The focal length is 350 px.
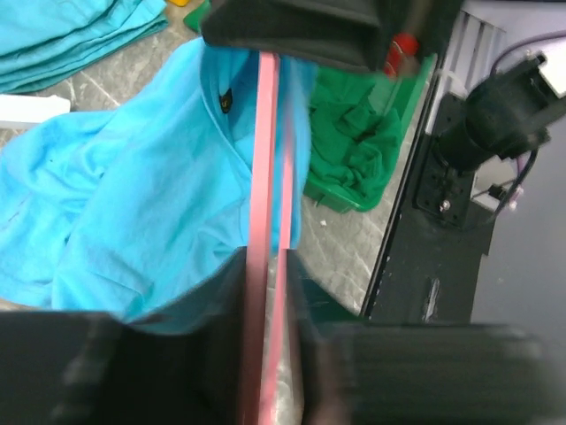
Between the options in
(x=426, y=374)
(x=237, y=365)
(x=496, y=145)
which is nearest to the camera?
(x=426, y=374)

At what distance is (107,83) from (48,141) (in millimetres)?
106

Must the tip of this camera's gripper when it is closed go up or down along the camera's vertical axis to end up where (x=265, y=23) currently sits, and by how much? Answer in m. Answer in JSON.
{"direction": "up", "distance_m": 0.100}

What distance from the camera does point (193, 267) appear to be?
29.5 centimetres

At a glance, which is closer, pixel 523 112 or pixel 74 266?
pixel 74 266

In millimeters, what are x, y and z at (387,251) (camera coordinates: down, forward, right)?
(43, 403, 124)

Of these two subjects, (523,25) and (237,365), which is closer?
(237,365)

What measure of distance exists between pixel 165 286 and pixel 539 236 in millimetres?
470

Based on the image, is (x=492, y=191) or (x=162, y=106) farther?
(x=492, y=191)

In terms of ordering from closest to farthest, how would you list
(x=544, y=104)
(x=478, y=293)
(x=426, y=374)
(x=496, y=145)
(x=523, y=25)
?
1. (x=426, y=374)
2. (x=544, y=104)
3. (x=496, y=145)
4. (x=478, y=293)
5. (x=523, y=25)

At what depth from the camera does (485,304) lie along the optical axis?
406mm

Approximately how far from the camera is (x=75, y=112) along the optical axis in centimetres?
35.1

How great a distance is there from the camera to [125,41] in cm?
41.0

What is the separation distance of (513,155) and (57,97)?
48.0 centimetres

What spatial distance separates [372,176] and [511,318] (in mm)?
252

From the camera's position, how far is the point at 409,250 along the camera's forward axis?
0.408 m

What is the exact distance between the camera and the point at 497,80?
1.108 ft

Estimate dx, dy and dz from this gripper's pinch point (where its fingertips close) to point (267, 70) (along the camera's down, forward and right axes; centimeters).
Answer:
(-8.3, 0.7, -0.1)

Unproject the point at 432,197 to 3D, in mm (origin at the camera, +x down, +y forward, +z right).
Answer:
(-22, 432, 188)

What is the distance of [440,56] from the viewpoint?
0.541m

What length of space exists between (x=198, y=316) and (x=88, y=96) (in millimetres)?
401

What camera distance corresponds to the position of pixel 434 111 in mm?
488

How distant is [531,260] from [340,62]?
1.416 feet

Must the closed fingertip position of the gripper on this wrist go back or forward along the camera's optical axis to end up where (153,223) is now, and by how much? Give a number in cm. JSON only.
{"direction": "forward", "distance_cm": 14.3}

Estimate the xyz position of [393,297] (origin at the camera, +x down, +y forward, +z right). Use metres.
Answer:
(0.093, 0.385, 0.124)

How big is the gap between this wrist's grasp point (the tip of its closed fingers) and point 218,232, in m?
0.155

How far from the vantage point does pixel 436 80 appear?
0.519m
